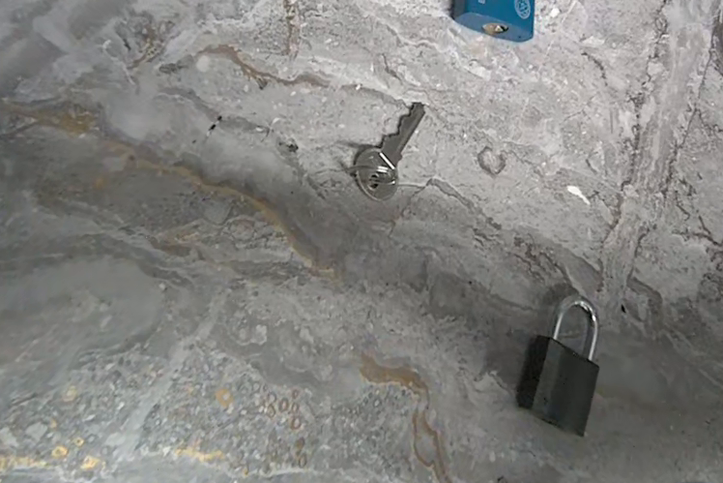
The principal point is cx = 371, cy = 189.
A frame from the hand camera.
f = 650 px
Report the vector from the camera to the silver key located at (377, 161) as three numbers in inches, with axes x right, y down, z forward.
(0.3, 0.0, 9.6)

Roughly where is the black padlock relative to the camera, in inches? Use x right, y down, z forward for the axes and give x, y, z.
(3.2, 3.2, 10.3)

